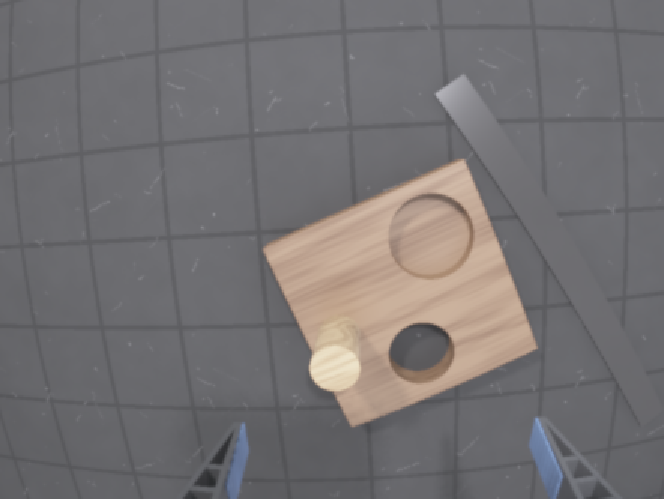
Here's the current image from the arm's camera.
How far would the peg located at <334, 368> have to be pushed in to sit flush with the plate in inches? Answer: 2.1
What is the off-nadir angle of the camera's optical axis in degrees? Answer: 10
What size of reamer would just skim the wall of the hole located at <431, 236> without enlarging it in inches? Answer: 2.0
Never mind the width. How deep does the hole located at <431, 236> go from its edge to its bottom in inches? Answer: 0.5
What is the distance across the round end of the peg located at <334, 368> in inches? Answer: 1.0
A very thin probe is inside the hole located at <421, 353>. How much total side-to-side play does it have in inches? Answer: 1.6
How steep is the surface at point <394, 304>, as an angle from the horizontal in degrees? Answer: 0
